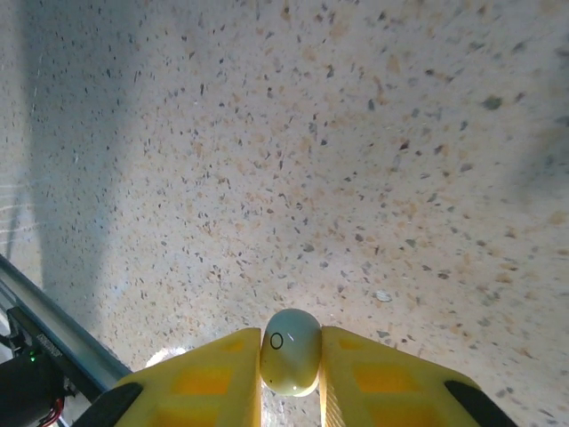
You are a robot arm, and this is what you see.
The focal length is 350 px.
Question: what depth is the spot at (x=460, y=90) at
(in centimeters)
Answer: 8.6

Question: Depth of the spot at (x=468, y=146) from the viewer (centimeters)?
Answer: 8.8

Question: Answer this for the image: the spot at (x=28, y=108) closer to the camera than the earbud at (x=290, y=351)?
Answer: No

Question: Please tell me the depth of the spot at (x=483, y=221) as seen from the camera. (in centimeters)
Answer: 8.9

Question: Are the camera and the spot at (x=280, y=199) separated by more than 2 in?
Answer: Yes

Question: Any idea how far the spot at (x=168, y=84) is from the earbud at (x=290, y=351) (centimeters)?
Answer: 12.6

